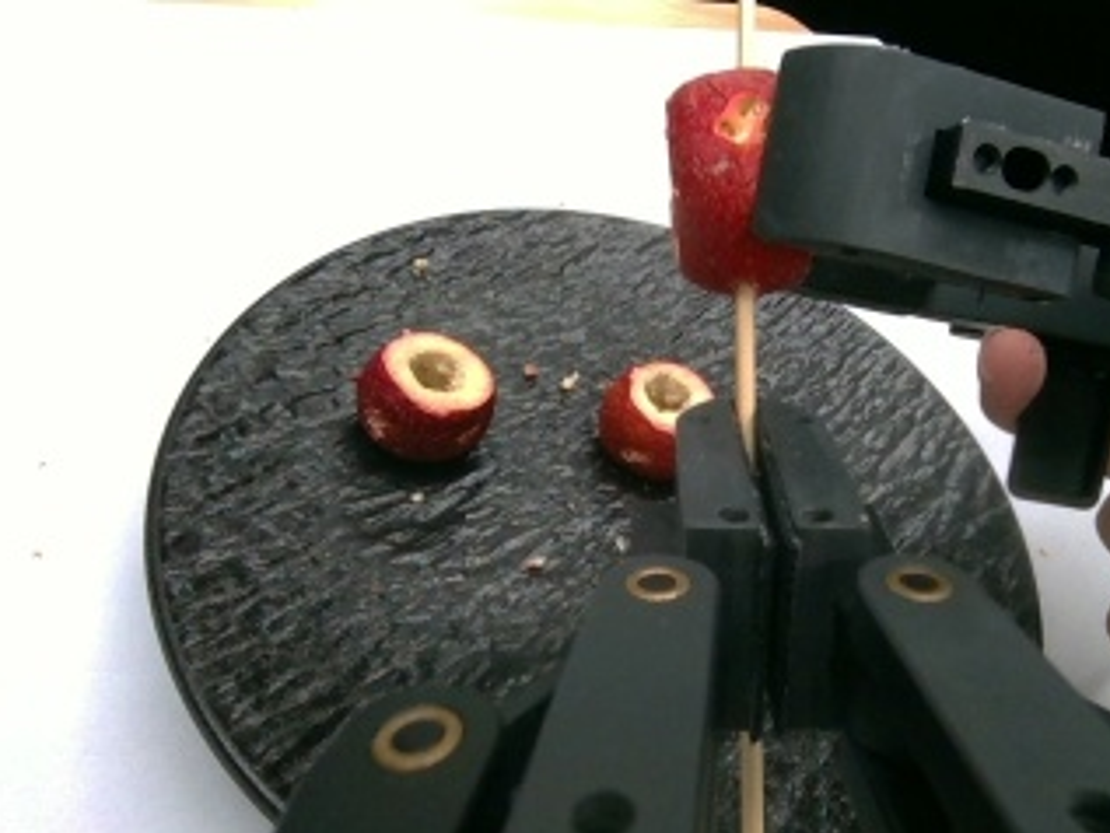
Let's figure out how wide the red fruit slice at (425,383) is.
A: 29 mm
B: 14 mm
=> A
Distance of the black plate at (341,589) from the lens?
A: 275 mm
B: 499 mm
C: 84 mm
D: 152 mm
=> D
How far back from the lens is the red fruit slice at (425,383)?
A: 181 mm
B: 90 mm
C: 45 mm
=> A
